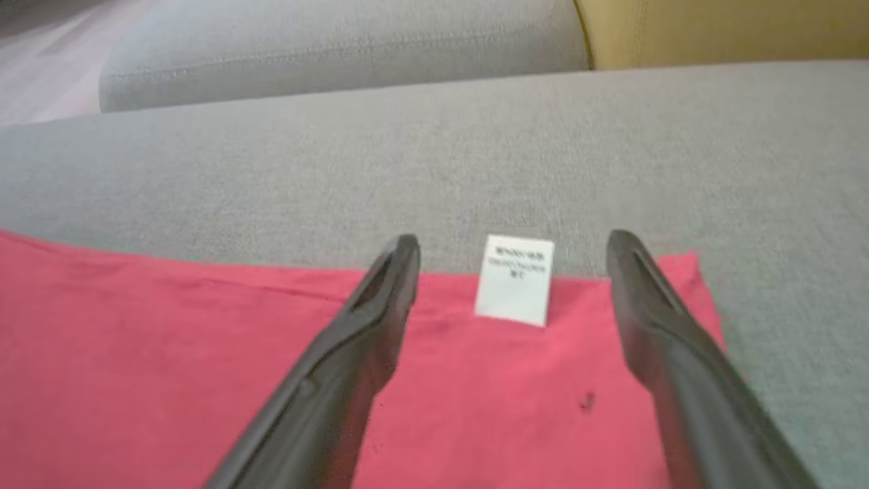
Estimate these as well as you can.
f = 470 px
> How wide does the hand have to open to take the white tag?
approximately 1.1 inches
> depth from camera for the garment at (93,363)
approximately 6.7 inches
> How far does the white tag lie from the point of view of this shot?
approximately 7.4 inches
